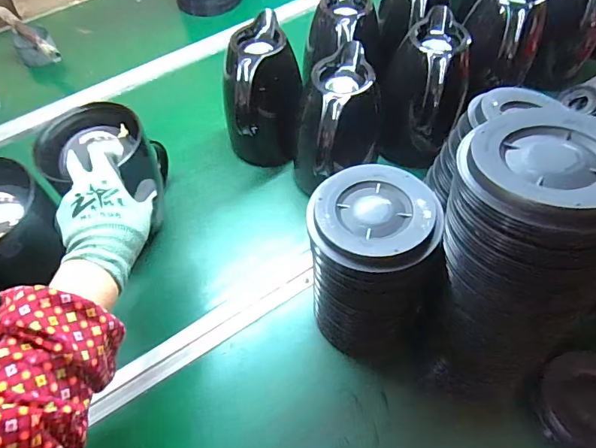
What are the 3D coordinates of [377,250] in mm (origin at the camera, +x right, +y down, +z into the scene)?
(67, 22, 369)

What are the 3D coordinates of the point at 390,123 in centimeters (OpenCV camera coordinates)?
(14.4, -15.9, 67.1)

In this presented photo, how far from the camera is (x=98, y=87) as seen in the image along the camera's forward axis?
832 mm

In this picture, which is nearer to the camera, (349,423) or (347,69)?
(349,423)

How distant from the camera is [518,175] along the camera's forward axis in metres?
0.30

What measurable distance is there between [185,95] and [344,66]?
13.87 inches

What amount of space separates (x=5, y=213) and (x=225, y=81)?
336 millimetres

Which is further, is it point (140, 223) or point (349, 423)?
point (349, 423)

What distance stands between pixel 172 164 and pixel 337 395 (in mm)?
421

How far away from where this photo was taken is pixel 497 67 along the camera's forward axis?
634 mm

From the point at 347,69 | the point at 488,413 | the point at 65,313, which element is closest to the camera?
the point at 65,313

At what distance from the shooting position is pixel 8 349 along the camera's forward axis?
31.4cm

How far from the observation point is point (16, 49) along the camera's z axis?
832 mm

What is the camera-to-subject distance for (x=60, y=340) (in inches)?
12.63

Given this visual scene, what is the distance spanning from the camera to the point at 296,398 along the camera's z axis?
1.697 ft

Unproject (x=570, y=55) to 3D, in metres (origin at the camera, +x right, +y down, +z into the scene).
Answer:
(0.466, -0.291, 0.748)

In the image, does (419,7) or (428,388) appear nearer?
(428,388)

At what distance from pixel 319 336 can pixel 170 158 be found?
14.41 inches

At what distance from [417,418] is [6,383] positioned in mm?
407

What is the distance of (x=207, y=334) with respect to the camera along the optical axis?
1.832 ft

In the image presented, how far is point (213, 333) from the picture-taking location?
1.837 ft

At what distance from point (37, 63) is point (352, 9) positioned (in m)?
0.65

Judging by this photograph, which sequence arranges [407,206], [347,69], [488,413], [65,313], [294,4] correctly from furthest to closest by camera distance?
[294,4]
[347,69]
[488,413]
[407,206]
[65,313]
